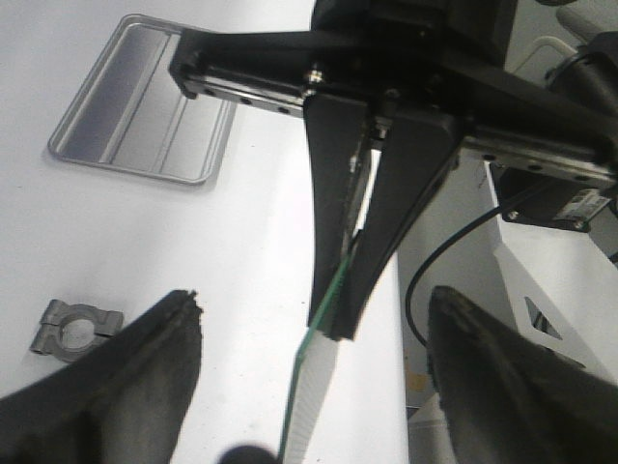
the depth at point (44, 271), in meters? approximately 0.369 meters
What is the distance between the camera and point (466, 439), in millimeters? approximately 97 millimeters
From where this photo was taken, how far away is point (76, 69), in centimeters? approximately 50.9 centimeters
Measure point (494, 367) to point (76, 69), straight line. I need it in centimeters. approximately 53.9 centimeters
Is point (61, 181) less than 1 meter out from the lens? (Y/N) Y
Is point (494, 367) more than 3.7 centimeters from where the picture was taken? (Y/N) Y
